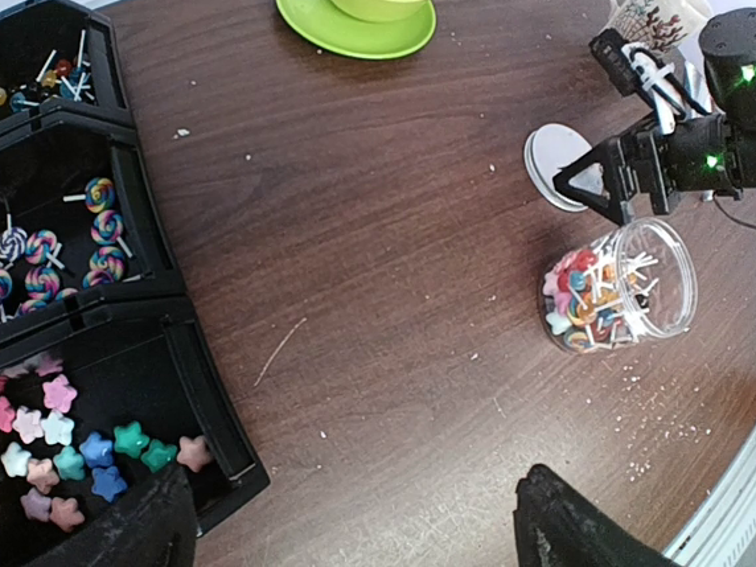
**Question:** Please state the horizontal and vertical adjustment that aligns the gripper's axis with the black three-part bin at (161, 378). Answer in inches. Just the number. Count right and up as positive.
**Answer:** [-4.8, -3.3]

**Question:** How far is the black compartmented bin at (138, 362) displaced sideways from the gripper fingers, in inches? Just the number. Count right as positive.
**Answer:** -5.4

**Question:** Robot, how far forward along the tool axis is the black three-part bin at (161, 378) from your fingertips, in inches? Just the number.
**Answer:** 5.5

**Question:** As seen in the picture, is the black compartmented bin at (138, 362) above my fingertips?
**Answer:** yes

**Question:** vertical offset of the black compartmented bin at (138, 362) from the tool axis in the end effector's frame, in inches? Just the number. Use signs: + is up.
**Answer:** -3.0

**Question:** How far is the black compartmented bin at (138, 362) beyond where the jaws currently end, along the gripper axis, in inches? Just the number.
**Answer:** 5.6

